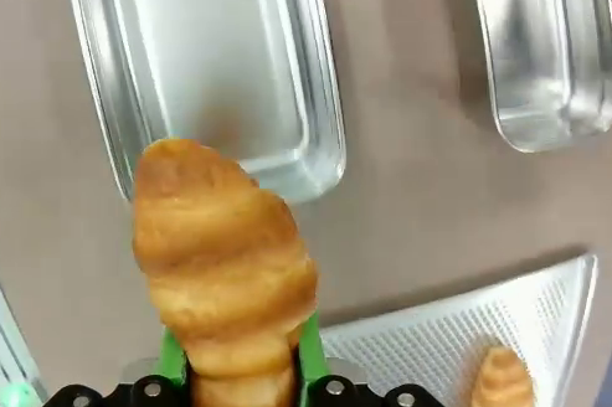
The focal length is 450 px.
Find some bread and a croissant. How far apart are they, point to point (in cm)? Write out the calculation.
Bread: pixel (503, 396), depth ≈ 33.2 cm
Croissant: pixel (221, 254), depth ≈ 10.9 cm
Difference in the image plane ≈ 29.0 cm
Depth difference = 33.2 − 10.9 = 22.3 cm
Distance = √(difference in the image plane² + depth difference²) = √(29.0² + 22.3²) = 36.6 cm
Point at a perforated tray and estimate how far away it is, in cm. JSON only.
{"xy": [433, 344], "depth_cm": 35.2}
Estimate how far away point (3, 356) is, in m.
0.499
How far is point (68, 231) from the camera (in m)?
0.307
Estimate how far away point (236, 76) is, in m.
0.276
